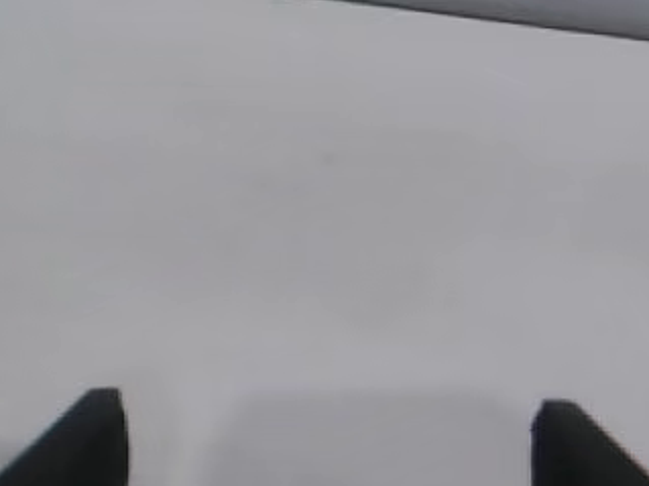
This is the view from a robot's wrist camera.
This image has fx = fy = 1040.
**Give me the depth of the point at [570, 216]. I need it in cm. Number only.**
30.3

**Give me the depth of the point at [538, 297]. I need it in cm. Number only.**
28.7

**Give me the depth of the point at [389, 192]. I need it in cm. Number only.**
30.9

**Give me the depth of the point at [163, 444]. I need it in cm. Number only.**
26.6

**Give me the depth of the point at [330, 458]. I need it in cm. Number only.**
26.0

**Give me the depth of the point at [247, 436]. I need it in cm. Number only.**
26.5

